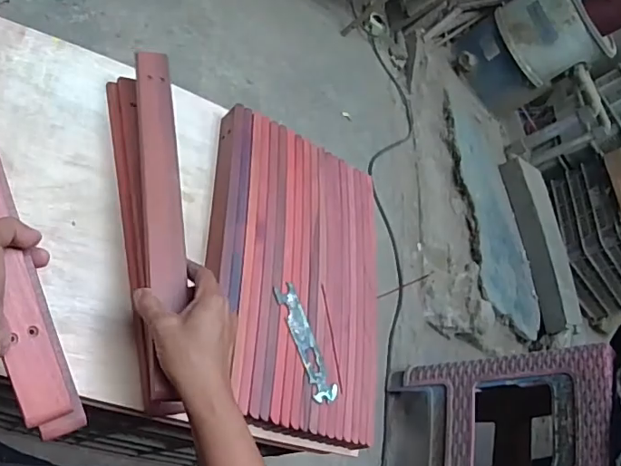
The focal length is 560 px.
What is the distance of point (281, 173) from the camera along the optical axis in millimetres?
676

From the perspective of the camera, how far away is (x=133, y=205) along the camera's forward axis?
52.6cm

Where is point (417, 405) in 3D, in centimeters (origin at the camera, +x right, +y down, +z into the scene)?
(25.8, 36.9, 120.6)

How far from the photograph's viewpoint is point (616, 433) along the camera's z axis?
840mm

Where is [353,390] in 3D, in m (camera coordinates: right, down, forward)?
(0.054, 0.175, 0.624)

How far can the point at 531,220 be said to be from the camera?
5.915ft

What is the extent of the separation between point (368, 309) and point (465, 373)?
1.676 ft

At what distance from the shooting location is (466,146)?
5.678 ft

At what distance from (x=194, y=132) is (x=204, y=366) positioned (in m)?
0.343

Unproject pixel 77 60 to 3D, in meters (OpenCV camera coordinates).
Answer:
(-0.257, -0.209, 0.591)

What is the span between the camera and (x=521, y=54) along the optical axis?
5.761 feet

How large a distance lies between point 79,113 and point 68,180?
88 millimetres

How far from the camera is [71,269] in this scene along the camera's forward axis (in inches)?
19.17

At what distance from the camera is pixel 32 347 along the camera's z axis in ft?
1.055

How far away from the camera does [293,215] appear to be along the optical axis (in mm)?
664
